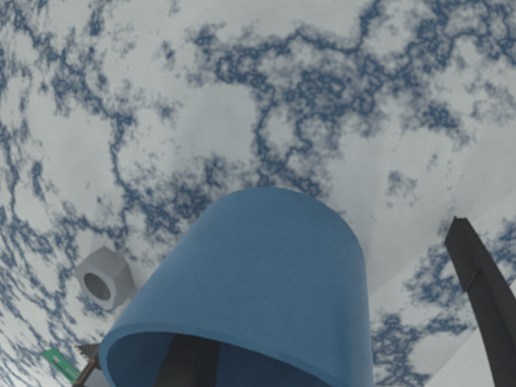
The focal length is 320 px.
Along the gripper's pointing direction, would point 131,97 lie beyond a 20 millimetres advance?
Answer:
yes
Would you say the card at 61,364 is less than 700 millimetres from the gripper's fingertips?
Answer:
yes
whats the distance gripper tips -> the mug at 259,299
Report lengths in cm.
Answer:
About 6.3 centimetres.
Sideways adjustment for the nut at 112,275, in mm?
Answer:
Around 122 millimetres left.
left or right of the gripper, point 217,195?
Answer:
The answer is left.
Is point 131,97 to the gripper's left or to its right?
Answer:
The answer is left.
